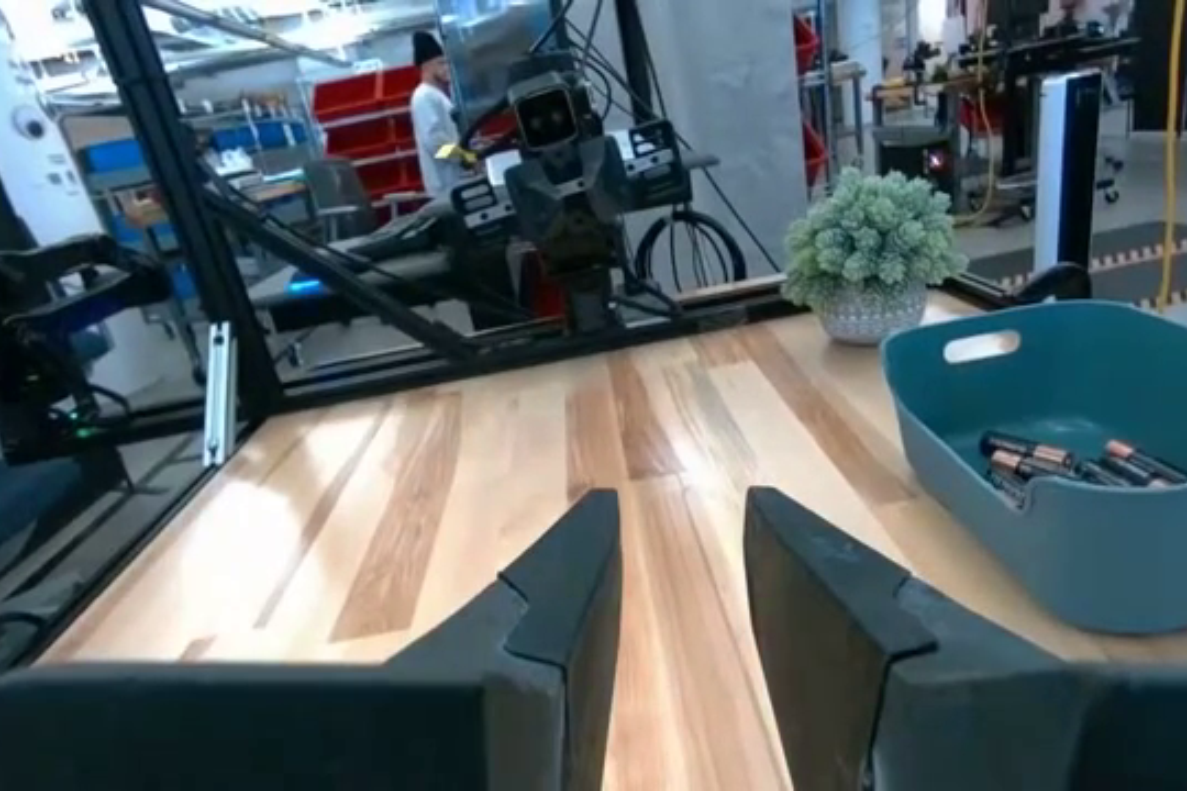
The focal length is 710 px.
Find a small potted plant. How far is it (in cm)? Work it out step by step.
Pixel: (871, 240)
Edge pixels: (818, 315), (930, 189)
Size in the image = √((930 - 818)² + (315 - 189)²) = 169 px
Real size ≈ 13.5 cm
Distance = focal length · real size / size in the image = 710 · 13.5 / 169 = 56.7 cm
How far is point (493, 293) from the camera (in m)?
1.145
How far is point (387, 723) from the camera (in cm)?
3.5
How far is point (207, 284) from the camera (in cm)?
69.5
